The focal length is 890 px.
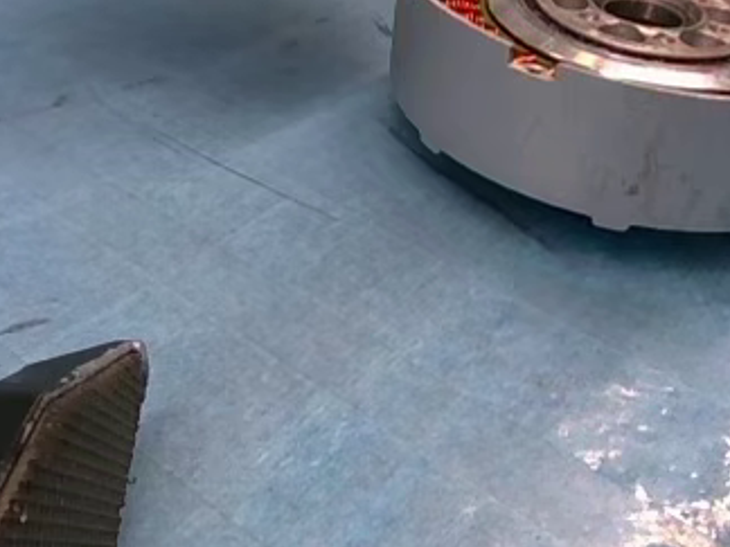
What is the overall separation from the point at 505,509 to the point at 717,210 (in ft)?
0.213

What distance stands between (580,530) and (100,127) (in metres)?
0.114

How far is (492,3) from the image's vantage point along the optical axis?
16.7cm

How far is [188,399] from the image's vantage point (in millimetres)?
117

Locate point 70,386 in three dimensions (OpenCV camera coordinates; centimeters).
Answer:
(-2.8, 1.1, 8.5)

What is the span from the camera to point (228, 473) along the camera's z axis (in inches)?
4.28

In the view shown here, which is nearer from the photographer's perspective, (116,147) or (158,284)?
(158,284)

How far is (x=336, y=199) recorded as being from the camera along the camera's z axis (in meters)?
0.158

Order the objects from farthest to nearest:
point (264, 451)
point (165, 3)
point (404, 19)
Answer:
point (165, 3) > point (404, 19) > point (264, 451)

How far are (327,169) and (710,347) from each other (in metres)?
0.073

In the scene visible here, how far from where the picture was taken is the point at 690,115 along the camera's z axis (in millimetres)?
132

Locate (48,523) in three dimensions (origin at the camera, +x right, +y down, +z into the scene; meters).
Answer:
(-0.027, 0.022, 0.076)

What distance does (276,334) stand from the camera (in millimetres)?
129

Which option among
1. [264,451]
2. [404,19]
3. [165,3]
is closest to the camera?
[264,451]

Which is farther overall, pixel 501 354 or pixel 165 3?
pixel 165 3

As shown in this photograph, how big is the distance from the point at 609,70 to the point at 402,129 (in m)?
0.047

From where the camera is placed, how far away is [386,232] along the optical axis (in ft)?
0.498

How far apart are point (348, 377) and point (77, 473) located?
1.87 inches

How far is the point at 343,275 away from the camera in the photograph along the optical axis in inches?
5.57

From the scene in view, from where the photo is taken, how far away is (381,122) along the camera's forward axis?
0.597ft

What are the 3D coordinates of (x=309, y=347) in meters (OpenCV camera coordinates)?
(-0.008, 0.011, 0.128)

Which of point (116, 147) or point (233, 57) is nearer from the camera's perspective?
point (116, 147)
